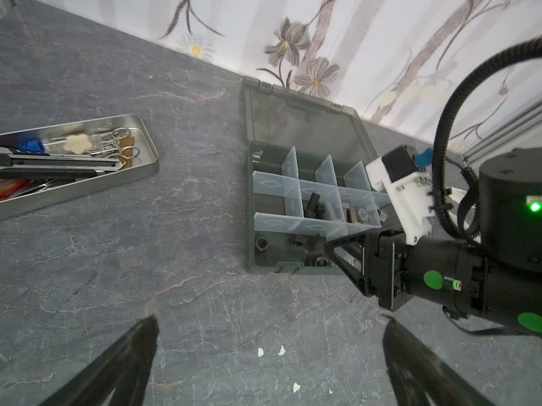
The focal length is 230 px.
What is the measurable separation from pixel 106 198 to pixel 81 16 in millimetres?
369

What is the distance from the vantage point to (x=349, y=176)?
1.480ft

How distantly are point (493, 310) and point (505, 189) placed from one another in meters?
0.089

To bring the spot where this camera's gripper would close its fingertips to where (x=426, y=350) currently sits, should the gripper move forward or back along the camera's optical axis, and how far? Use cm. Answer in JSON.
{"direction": "back", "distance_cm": 1.9}

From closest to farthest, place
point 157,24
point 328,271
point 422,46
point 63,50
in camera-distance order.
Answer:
point 328,271
point 63,50
point 157,24
point 422,46

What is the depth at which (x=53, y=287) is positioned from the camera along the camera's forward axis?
24.4 cm

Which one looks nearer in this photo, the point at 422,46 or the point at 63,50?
the point at 63,50

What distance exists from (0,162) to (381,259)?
0.419 m

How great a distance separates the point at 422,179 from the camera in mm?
221

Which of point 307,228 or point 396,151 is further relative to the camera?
point 307,228

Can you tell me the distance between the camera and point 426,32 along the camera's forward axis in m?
0.479

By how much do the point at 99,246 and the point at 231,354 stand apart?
20.3 cm

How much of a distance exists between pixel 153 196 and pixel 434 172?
33.4 centimetres

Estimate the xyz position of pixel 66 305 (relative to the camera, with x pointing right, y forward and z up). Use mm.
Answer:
(-220, 242, -102)

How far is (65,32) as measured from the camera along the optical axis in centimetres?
39.0

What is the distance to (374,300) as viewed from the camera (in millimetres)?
378

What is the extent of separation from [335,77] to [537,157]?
48.7 cm

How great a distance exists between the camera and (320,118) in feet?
1.766

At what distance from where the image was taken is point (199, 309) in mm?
284

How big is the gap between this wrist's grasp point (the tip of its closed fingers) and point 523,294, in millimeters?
180

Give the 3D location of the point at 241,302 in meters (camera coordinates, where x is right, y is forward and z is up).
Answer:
(-0.040, 0.305, -0.124)

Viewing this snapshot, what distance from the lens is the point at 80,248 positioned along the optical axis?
268 millimetres

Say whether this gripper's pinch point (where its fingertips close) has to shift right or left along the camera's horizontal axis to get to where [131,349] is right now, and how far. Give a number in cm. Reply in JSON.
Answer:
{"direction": "left", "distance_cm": 4.6}

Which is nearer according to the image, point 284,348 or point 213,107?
point 284,348

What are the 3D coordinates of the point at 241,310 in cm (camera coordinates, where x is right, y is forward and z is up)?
(-3.9, 30.1, -13.2)

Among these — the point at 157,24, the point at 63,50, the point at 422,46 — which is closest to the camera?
the point at 63,50

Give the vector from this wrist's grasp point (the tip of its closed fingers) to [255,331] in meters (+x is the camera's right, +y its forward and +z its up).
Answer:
(-0.019, 0.202, -0.106)
